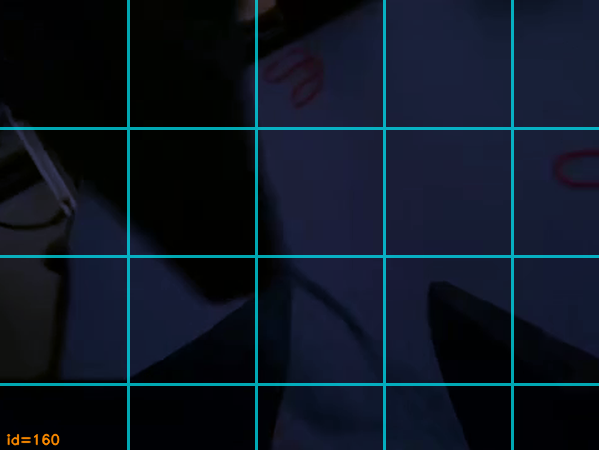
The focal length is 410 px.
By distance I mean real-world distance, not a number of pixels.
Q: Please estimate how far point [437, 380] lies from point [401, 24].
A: Just about 39.8 cm.
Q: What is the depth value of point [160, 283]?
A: About 39.2 cm.
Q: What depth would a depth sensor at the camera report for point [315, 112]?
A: Maybe 43.9 cm.
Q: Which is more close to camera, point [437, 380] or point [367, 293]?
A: I'd say point [437, 380].
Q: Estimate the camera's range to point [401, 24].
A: Close to 46.7 cm.
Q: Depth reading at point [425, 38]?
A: I'd estimate 43.8 cm.
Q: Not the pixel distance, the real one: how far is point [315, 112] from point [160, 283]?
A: The distance is about 23.4 cm.
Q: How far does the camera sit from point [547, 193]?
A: Looks like 28.6 cm.
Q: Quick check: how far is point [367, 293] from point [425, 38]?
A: ~30.3 cm
